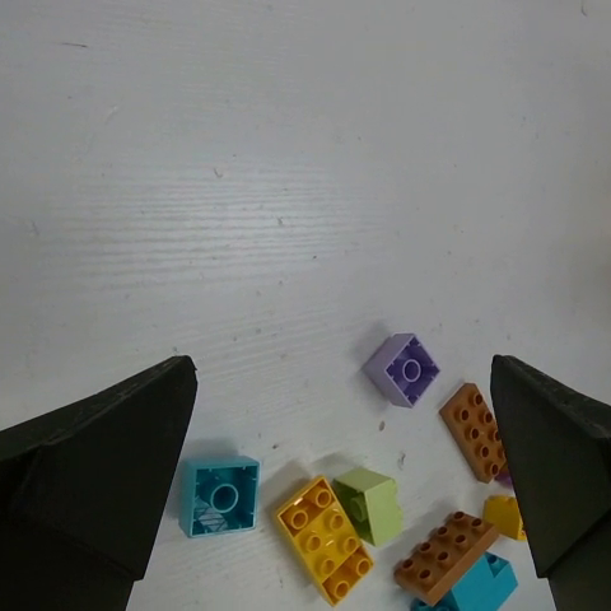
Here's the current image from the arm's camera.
more distant: the teal lego at pixel (219,494) or the purple lego at pixel (404,369):
the purple lego
depth of the yellow-orange lego at pixel (326,535):
26 cm
measured depth of the pale green lego at pixel (371,504):
26 cm
width of the yellow-orange lego at pixel (326,535) in scene:
3 cm
true width of the pale green lego at pixel (371,504):
3 cm
